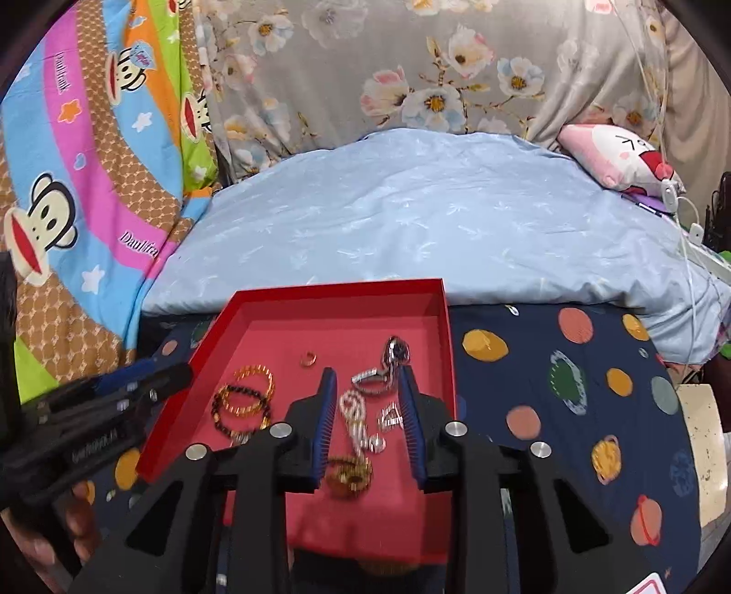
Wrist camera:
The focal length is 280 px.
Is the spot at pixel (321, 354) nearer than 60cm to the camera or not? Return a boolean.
true
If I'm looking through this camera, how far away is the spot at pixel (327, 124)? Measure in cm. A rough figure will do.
87
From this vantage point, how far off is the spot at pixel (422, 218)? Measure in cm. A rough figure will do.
42
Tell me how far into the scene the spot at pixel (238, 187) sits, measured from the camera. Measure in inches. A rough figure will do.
30
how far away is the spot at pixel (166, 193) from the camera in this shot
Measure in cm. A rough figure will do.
54
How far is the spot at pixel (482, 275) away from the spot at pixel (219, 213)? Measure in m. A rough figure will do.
0.65
